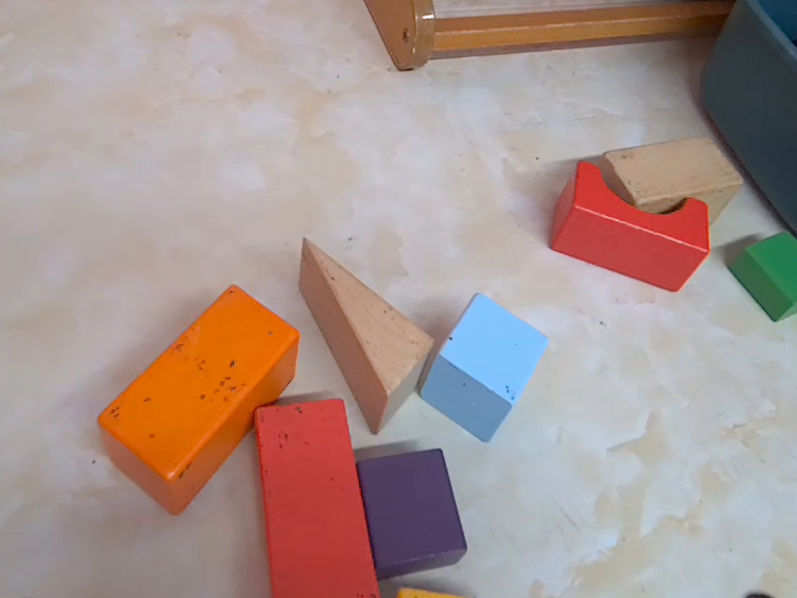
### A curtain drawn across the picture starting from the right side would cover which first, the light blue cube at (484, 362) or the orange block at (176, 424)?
The light blue cube

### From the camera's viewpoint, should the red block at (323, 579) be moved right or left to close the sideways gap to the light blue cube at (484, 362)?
Right

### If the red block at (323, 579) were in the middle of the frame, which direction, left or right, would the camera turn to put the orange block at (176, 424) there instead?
Left

